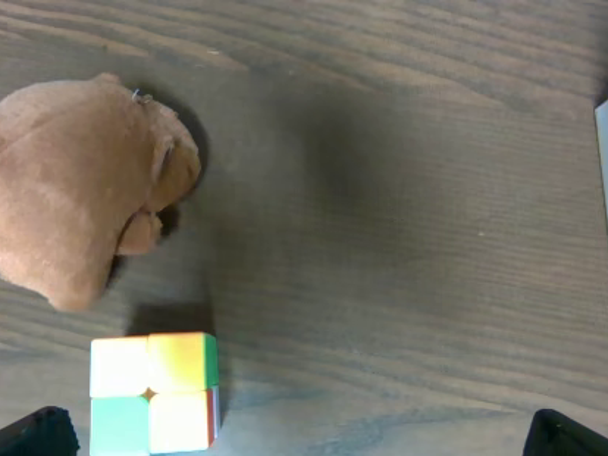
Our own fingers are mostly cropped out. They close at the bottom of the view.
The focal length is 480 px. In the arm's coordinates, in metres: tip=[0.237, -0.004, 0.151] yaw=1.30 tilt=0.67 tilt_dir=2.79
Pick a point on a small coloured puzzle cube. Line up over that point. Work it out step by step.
Small coloured puzzle cube: at (153, 372)
Going straight down, the gripper lands at: (269, 394)
Gap right in the picture ≈ -0.051 m
Gap up in the picture ≈ 0.011 m
Picture right, in the arm's axes = (cos(yaw), sin(yaw)) = (cos(1.30), sin(1.30)) = (0.267, 0.964)
Picture up, in the arm's axes = (-sin(yaw), cos(yaw)) = (-0.964, 0.267)
Move = gap right × picture right + gap up × picture up = -0.051 × (0.267, 0.964) + 0.011 × (-0.964, 0.267) = (-0.024, -0.046) m
New position = tip + move = (0.237, -0.004) + (-0.024, -0.046) = (0.213, -0.050) m
Distance to move = √((-0.024)² + (-0.046)²) = 0.052 m
Already lined up (within 0.02 m)? 0.052 ≥ 0.02, so no
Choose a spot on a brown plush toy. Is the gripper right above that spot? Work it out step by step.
Brown plush toy: at (59, 175)
Going straight down, the gripper lands at: (269, 394)
Gap right in the picture ≈ -0.087 m
Gap up in the picture ≈ 0.085 m
Picture right, in the arm's axes = (cos(yaw), sin(yaw)) = (cos(1.30), sin(1.30)) = (0.267, 0.964)
Picture up, in the arm's axes = (-sin(yaw), cos(yaw)) = (-0.964, 0.267)
Move = gap right × picture right + gap up × picture up = -0.087 × (0.267, 0.964) + 0.085 × (-0.964, 0.267) = (-0.105, -0.061) m
New position = tip + move = (0.237, -0.004) + (-0.105, -0.061) = (0.132, -0.065) m
Distance to move = √((-0.105)² + (-0.061)²) = 0.121 m
Lined up (within 0.02 m)? 0.121 ≥ 0.02, so no
